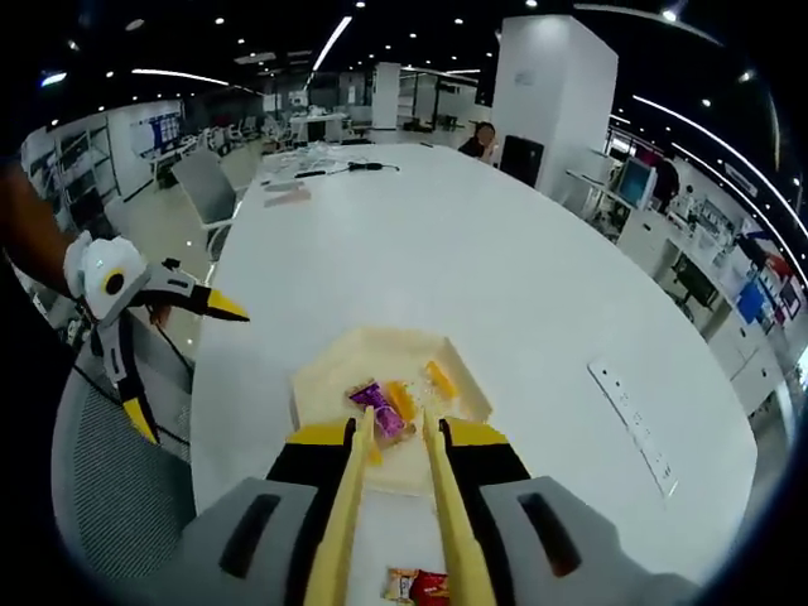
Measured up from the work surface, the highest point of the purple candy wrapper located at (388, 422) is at 30 millimeters.
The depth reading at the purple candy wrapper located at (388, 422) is 256 millimeters.
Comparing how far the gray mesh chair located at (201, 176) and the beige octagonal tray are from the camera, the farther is the gray mesh chair.
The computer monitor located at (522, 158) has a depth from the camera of 2170 millimeters.
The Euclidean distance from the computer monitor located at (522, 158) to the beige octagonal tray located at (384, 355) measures 2678 millimeters.
